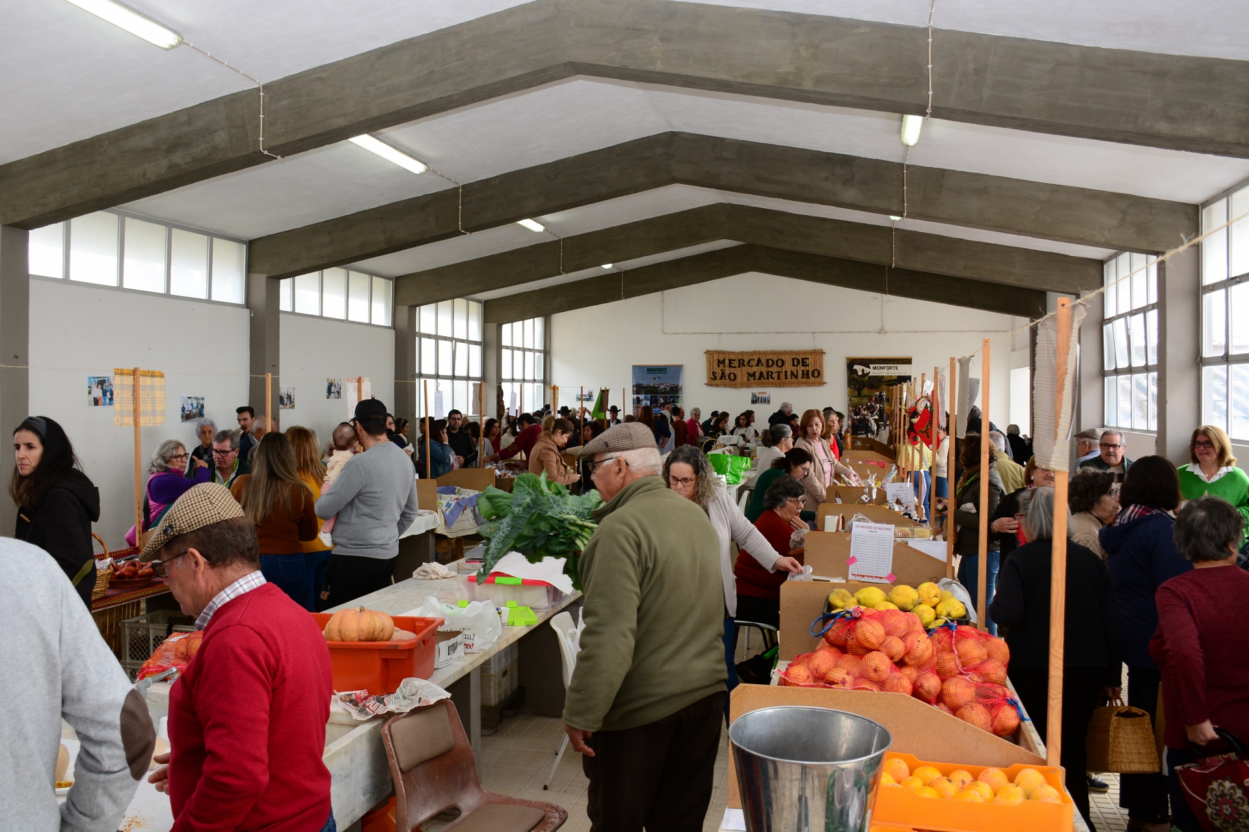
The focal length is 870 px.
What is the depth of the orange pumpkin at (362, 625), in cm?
272.5
